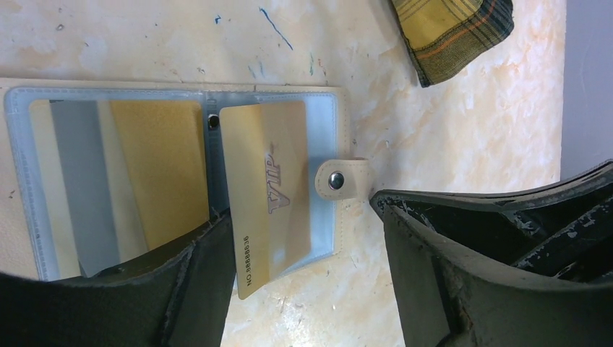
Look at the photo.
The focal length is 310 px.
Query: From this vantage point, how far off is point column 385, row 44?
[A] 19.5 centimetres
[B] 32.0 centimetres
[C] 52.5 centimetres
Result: [A]
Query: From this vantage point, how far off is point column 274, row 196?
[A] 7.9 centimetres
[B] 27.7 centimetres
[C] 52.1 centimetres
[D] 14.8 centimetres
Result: [D]
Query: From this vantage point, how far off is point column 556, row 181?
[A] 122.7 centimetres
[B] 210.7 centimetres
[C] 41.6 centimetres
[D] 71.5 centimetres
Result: [C]
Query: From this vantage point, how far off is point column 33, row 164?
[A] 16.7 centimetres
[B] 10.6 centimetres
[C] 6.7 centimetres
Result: [B]
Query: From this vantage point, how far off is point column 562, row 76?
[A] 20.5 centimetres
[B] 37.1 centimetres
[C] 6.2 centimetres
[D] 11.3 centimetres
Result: [B]
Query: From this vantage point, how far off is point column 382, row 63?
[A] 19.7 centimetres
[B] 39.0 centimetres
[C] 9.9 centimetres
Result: [A]
